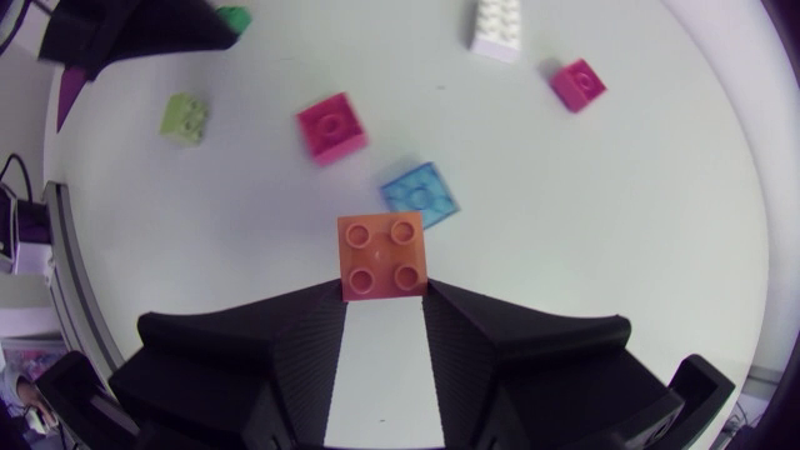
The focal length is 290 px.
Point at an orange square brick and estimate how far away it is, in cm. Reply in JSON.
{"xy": [381, 239], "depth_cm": 10.4}
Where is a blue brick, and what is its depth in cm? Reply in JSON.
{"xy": [418, 193], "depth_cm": 14.9}
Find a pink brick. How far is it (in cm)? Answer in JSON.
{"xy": [334, 133], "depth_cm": 15.2}
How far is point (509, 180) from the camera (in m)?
0.17
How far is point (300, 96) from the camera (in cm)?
17.8
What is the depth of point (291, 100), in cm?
17.8
